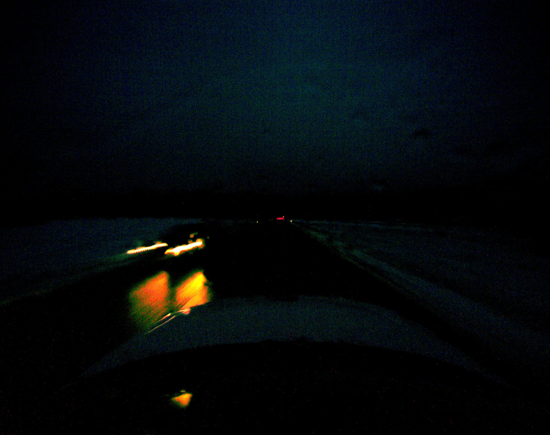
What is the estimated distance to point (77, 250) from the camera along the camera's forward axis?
10230mm

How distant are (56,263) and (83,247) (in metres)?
3.19

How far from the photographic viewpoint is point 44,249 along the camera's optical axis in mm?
9931

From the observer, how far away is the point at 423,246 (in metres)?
16.7

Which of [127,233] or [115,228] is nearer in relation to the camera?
[127,233]

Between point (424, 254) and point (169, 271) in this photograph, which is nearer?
point (169, 271)

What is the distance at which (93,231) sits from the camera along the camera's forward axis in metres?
20.5

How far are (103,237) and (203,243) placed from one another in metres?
11.9

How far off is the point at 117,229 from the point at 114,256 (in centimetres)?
1607

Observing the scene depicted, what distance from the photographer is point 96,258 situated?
9.69m

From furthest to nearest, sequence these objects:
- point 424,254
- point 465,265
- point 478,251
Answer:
point 478,251 → point 424,254 → point 465,265

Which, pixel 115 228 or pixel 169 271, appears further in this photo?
pixel 115 228

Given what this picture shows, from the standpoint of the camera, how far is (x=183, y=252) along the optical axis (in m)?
7.93

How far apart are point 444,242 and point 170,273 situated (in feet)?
85.0

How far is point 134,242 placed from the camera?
13.8 meters

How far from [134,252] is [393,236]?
26.9m

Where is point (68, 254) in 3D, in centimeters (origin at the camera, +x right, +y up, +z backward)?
(-963, -175, -943)

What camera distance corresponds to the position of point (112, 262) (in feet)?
30.4

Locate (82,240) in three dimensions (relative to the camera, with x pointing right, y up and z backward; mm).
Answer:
(-12450, -1521, -13022)

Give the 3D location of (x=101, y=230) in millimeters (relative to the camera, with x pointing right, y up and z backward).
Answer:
(-18944, -1485, -21978)

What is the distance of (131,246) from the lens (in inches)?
497

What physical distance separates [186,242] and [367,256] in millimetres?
7593

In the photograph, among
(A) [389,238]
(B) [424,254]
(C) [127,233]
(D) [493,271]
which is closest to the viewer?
(D) [493,271]
